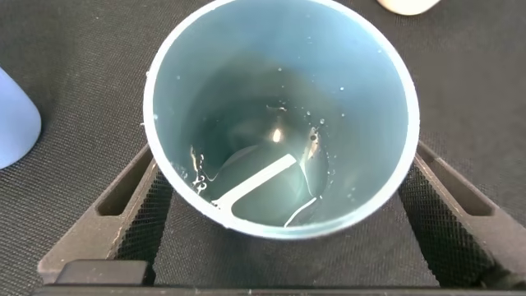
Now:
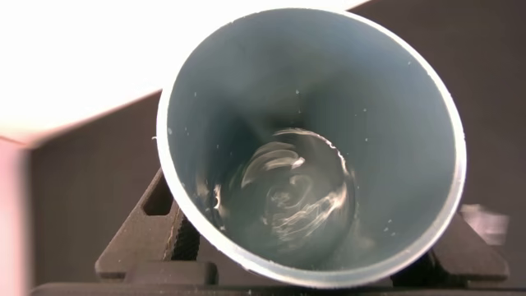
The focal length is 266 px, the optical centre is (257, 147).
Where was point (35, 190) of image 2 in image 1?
out of view
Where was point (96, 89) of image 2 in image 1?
out of view
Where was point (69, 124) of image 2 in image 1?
out of view
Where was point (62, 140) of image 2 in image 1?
out of view
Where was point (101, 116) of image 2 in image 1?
out of view
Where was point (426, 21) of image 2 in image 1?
out of view
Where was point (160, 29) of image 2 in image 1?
out of view
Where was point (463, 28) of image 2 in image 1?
out of view
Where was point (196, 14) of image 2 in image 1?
out of view
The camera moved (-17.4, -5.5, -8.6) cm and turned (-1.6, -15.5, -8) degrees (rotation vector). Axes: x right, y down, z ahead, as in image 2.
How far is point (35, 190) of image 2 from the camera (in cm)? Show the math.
In image 1: out of view, so can't triangulate
Estimated depth ~ 35.1 cm
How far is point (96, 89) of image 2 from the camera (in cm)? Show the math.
In image 1: out of view, so can't triangulate
Estimated depth ~ 33.8 cm
